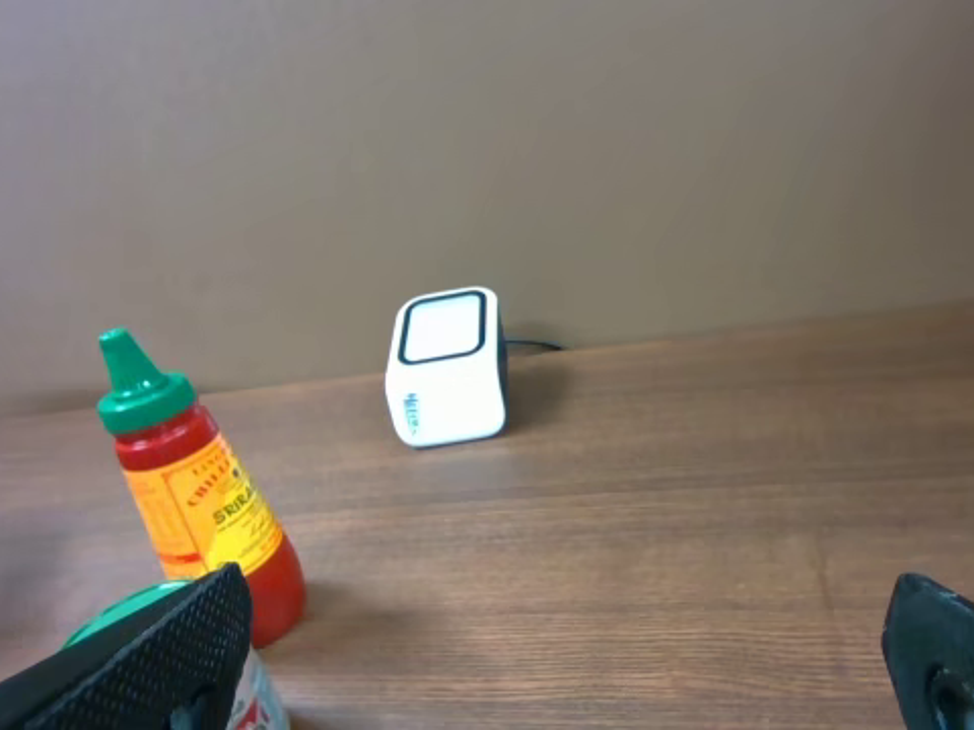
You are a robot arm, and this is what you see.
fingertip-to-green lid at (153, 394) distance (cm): 28.4
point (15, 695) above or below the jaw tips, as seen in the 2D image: below
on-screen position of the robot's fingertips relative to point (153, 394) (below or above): below
